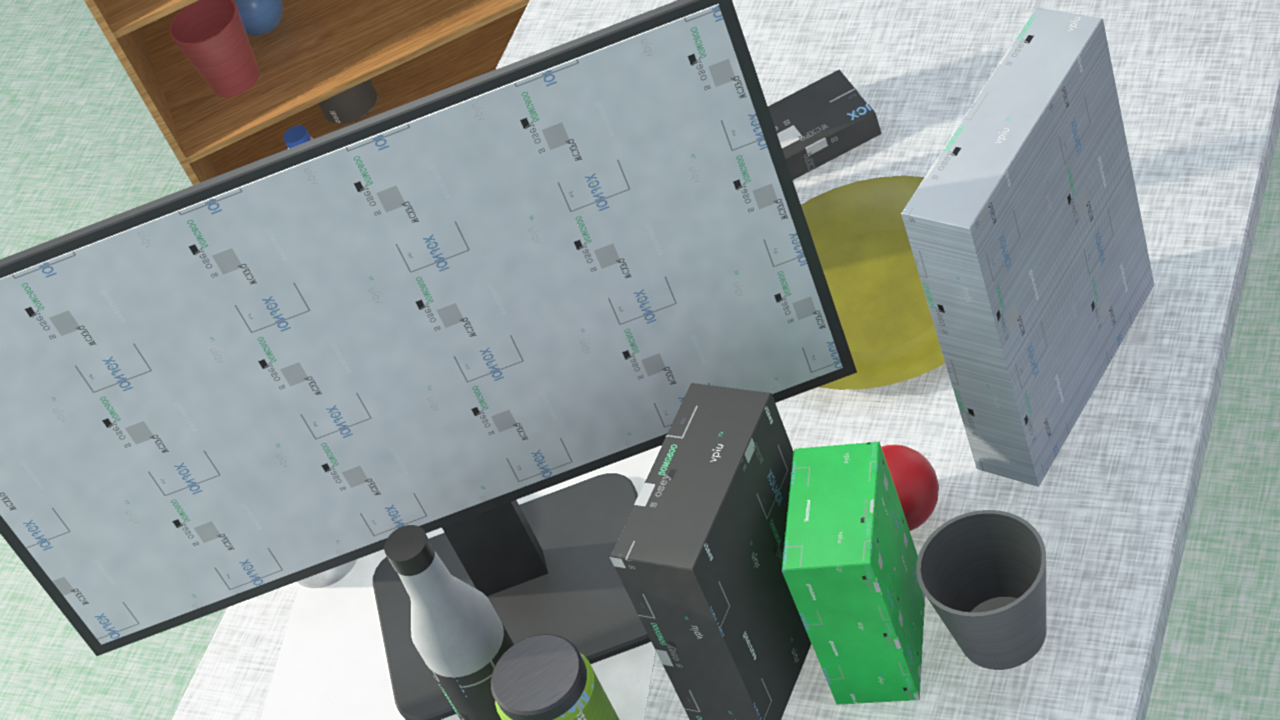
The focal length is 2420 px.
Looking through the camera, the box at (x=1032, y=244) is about 1.68 m away.
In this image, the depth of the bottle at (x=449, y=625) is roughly 1.65 m.
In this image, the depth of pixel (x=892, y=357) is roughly 1.90 m.
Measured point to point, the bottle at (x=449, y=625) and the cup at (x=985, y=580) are 0.38 m apart.
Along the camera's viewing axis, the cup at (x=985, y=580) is 1.72 m out.
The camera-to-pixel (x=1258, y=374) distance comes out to 2.66 m.
